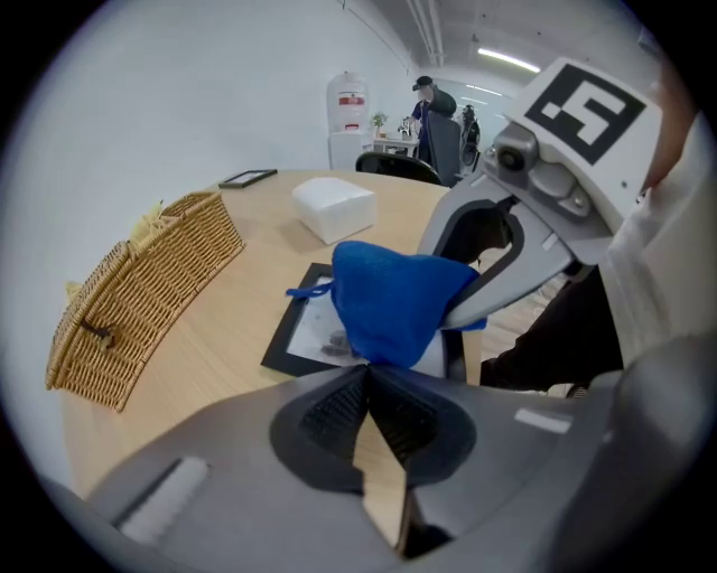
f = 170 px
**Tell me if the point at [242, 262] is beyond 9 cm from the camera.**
Yep

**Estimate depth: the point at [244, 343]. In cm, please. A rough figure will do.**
13 cm

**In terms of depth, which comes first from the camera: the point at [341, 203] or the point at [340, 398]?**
The point at [340, 398]

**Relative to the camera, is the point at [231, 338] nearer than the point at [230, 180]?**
Yep

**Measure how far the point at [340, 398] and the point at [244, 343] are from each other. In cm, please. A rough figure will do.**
11 cm

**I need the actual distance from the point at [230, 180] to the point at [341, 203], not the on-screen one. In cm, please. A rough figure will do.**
68 cm

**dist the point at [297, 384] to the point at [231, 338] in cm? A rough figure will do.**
11 cm

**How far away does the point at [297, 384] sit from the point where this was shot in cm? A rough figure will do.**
8 cm

